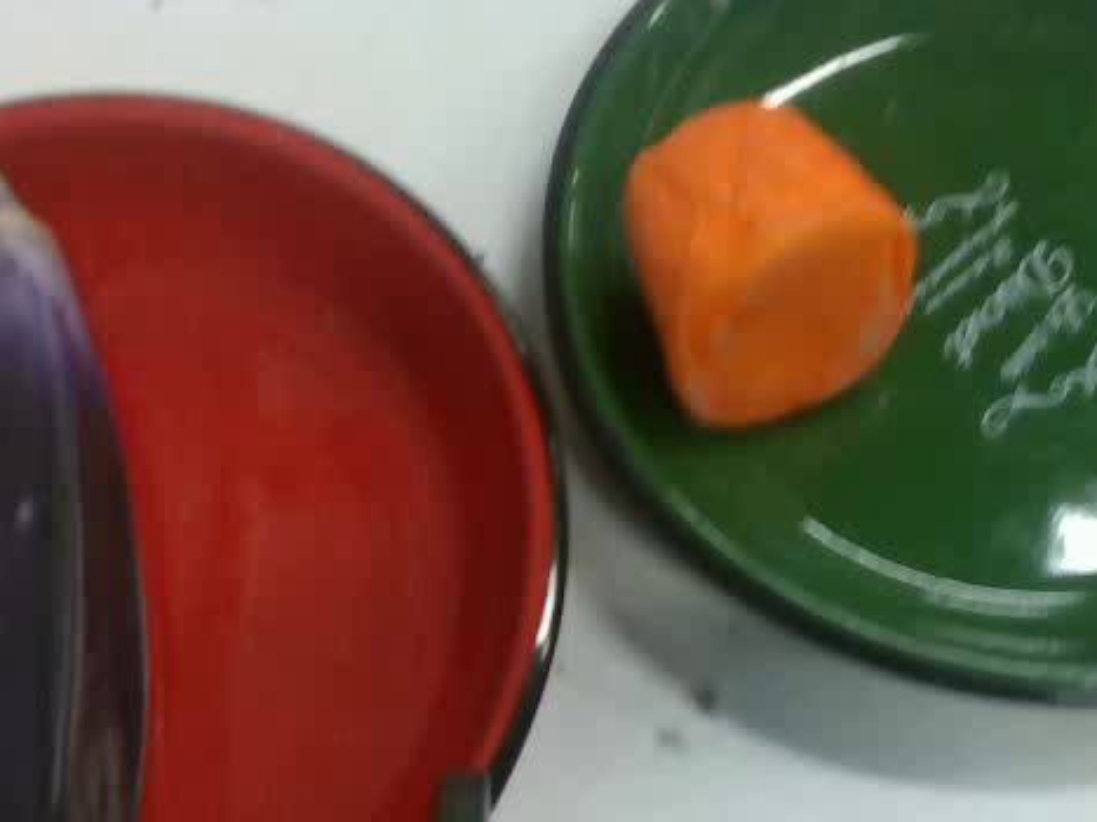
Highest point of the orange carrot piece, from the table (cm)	6
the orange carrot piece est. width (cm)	5
